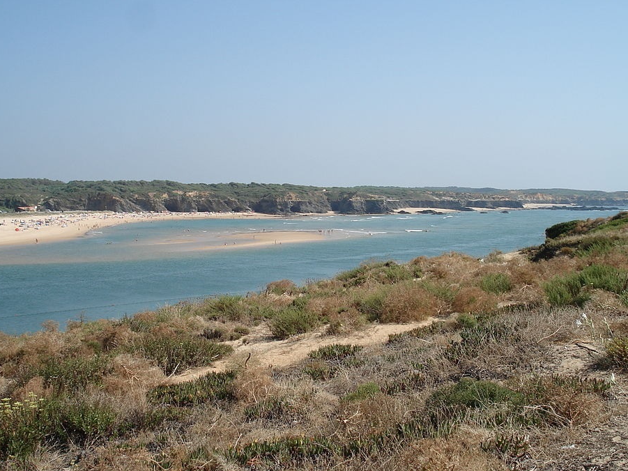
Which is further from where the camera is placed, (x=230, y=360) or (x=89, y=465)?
(x=230, y=360)

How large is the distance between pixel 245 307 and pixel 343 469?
34.9 ft

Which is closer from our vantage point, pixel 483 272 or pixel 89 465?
pixel 89 465

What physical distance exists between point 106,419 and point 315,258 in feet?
119

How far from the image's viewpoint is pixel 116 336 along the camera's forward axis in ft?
35.7

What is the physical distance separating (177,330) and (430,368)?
6.41 m

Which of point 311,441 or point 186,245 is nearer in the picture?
point 311,441

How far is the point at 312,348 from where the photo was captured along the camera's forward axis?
10.5 m

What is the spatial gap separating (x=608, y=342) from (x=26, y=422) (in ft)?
22.6

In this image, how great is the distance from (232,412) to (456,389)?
2654mm

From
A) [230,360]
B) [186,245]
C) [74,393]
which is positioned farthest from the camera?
[186,245]

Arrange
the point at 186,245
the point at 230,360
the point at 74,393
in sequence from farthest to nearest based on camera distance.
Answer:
the point at 186,245 > the point at 230,360 > the point at 74,393

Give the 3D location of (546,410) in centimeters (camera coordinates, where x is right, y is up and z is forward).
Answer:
(220, -165, 474)

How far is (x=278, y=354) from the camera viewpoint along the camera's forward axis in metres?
10.2

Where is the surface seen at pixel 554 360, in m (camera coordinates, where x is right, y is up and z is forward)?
(3.00, -1.56, 6.26)

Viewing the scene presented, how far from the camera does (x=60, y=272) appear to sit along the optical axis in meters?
34.9

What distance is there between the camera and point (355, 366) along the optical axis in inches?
307

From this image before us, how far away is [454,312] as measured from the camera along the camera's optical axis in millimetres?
12525

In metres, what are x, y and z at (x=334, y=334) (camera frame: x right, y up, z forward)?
(0.46, -2.28, 11.41)

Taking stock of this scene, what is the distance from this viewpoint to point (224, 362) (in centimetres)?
964

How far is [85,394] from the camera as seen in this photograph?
6648mm

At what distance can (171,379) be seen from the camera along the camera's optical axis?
28.1ft

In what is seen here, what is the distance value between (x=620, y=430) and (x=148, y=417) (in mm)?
4828
